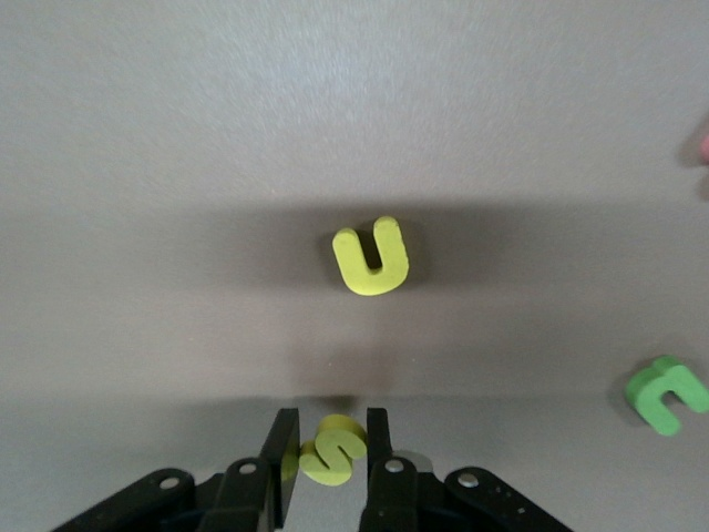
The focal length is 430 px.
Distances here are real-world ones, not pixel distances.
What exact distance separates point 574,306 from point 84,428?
19.7 cm

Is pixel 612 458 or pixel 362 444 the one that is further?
pixel 612 458

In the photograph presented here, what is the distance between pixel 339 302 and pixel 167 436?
92 millimetres

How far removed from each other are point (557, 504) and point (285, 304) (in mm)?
141

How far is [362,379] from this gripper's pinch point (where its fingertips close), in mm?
24

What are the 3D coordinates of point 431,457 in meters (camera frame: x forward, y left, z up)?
(0.173, -0.030, -0.075)

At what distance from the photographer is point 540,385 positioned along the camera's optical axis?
0.535ft

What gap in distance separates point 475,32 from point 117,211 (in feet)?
0.435

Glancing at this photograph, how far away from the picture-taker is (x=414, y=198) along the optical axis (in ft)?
0.478

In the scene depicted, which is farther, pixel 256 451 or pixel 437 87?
pixel 256 451

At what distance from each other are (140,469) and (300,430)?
0.071 meters

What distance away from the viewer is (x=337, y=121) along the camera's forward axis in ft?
0.458

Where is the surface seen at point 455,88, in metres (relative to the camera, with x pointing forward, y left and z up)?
(0.136, -0.031, 0.058)

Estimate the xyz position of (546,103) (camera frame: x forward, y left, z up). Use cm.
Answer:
(13.6, -6.0, 5.3)

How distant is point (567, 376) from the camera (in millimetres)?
162

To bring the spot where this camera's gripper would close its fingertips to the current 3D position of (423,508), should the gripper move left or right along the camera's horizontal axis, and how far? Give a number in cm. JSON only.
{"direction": "right", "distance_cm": 2.7}

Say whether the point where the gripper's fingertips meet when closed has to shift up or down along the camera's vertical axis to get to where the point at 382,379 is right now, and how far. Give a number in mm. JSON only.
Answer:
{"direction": "up", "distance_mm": 21}

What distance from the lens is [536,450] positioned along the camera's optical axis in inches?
6.72

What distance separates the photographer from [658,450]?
169 mm

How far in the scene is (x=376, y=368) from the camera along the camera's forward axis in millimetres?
163

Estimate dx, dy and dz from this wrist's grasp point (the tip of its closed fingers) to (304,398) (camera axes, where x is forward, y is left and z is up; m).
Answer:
(0.003, 0.011, 0.013)

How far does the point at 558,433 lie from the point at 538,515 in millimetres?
84

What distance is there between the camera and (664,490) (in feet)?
0.571

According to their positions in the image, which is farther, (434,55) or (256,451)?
(256,451)

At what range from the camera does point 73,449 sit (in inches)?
6.94
